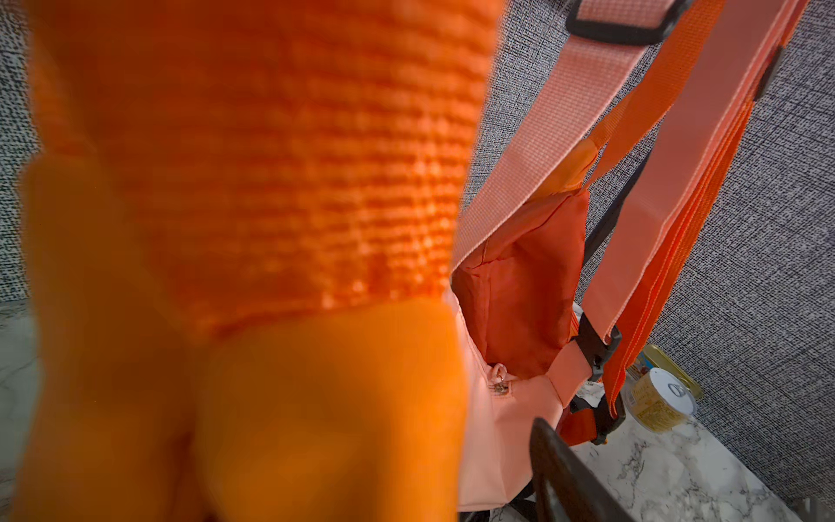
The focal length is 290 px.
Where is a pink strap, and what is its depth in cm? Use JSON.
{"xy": [729, 68], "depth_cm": 15.1}
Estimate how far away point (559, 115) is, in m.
0.133
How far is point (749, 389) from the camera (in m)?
0.507
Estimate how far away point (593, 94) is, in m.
0.123
